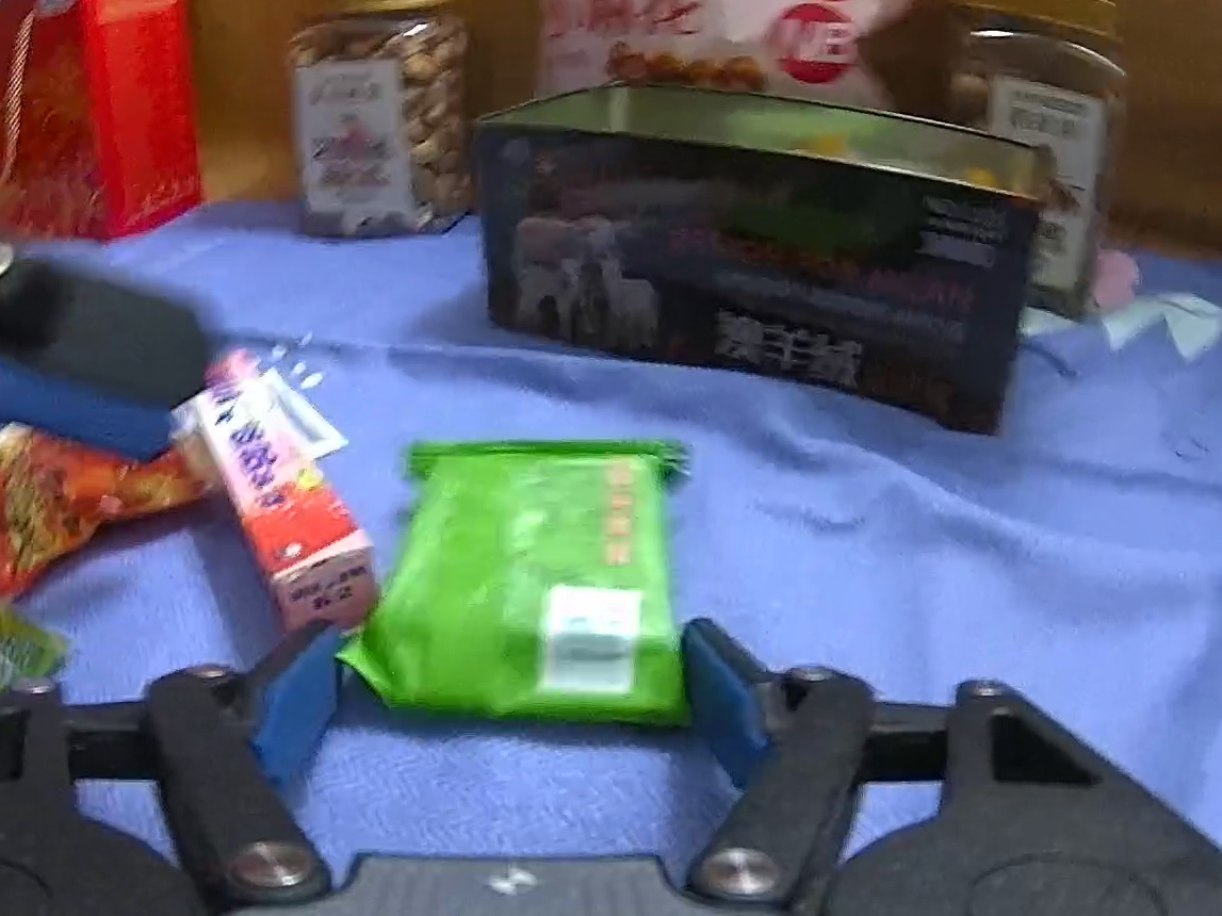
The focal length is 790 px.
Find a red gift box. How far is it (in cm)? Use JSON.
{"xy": [80, 95], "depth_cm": 40.1}
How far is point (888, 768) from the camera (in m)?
0.079
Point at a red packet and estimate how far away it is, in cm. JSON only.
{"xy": [68, 499], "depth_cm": 18.2}
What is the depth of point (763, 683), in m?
0.090
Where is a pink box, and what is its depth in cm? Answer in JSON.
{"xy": [281, 499], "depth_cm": 16.3}
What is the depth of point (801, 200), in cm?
20.1
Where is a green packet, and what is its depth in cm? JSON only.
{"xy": [538, 573], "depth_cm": 13.4}
